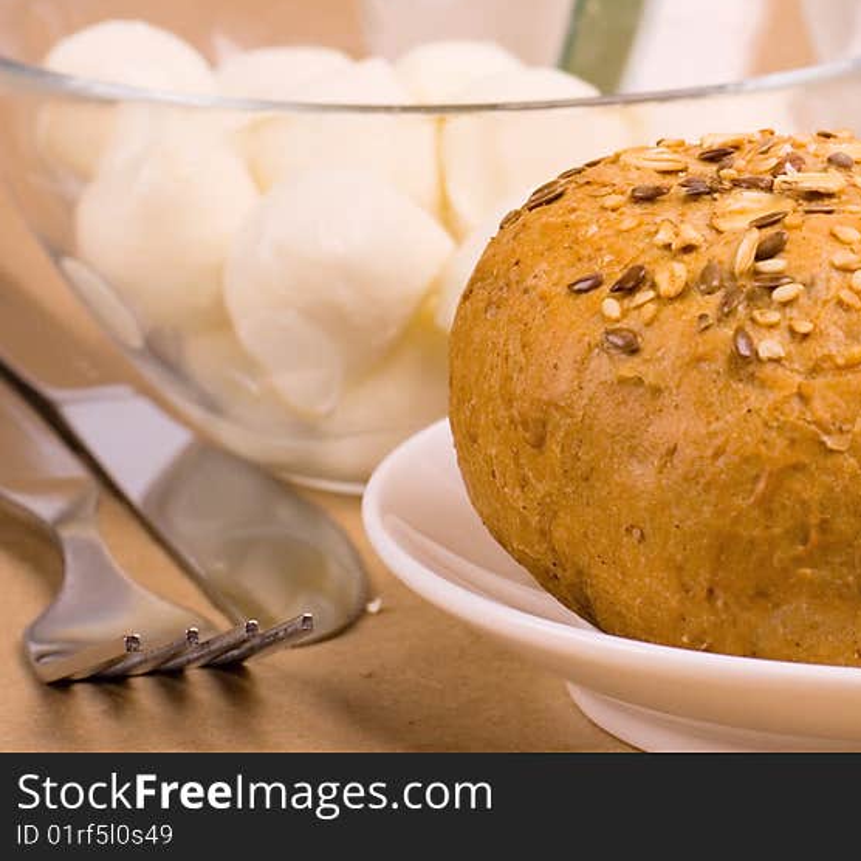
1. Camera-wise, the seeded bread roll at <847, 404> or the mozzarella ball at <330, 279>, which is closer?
seeded bread roll
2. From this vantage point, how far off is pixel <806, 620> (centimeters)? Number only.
41.4
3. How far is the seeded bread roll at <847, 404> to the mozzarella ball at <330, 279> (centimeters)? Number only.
10.2
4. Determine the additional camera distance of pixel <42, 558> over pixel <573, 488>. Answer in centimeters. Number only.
7.8
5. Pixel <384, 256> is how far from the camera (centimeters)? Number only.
49.3
